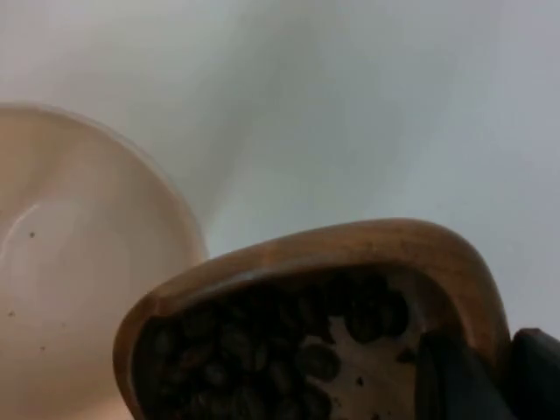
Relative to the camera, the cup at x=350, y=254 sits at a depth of 11.6 centimetres.
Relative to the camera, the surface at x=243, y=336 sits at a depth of 13.3 centimetres.
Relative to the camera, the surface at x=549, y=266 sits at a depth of 37.8 centimetres.
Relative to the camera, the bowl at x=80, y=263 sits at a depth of 34.0 centimetres.
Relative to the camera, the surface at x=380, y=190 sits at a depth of 36.4 centimetres.
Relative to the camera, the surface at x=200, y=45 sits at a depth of 35.1 centimetres.
